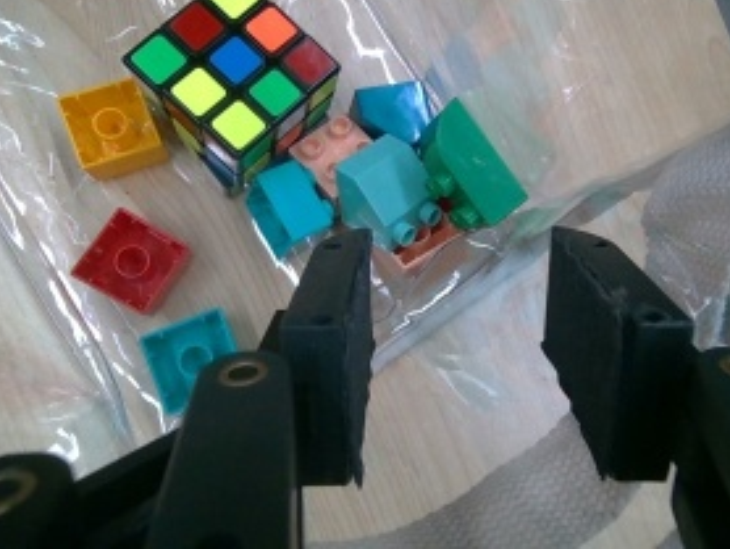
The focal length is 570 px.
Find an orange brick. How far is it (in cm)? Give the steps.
Position in the image: (111, 124)
Edge pixels: (98, 86), (127, 171)
Size in pixels = √((127 − 98)² + (171 − 86)²) = 90 px
Actual size ≈ 3.5 cm
Distance = focal length × actual size ÷ size in pixels = 570 × 3.5 ÷ 90 = 22.2 cm
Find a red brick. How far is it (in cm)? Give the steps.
Position in the image: (129, 261)
Edge pixels: (95, 239), (172, 285)
Size in pixels = √((172 − 95)² + (285 − 239)²) = 90 px
Actual size ≈ 3.4 cm
Distance = focal length × actual size ÷ size in pixels = 570 × 3.4 ÷ 90 = 21.5 cm
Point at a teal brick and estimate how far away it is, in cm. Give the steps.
Position in the image: (384, 187)
Edge pixels: (358, 153), (413, 243)
Size in pixels = √((413 − 358)² + (243 − 153)²) = 105 px
Actual size ≈ 4.3 cm
Distance = focal length × actual size ÷ size in pixels = 570 × 4.3 ÷ 105 = 23.3 cm
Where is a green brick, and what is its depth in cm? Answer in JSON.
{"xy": [468, 164], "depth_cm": 22.2}
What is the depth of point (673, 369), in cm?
7.1
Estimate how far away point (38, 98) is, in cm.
24.5
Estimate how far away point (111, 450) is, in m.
0.229
